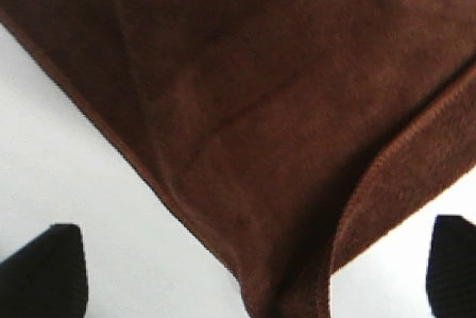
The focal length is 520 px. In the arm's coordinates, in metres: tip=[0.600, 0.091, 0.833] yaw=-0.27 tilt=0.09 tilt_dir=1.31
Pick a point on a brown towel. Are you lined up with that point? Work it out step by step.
Brown towel: pixel (300, 57)
Spot straight below the gripper: (250, 130)
Gap right in the image: about 0.020 m
Gap up in the image: about 0.030 m
Image right, in the arm's axes = (cos(yaw), sin(yaw)) = (cos(-0.27), sin(-0.27)) = (0.964, -0.267)
Image up, in the arm's axes = (-sin(yaw), cos(yaw)) = (0.267, 0.964)
Move = gap right * image right + gap up * image up = 0.020 * (0.964, -0.267) + 0.030 * (0.267, 0.964) = (0.027, 0.024) m
Goal = tip + move = (0.600, 0.091) + (0.027, 0.024) = (0.627, 0.115) m
Distance to move = sqrt(0.027^2 + 0.024^2) = 0.036 m
Lined up (within 0.02 m)? 0.036 >= 0.02, so no
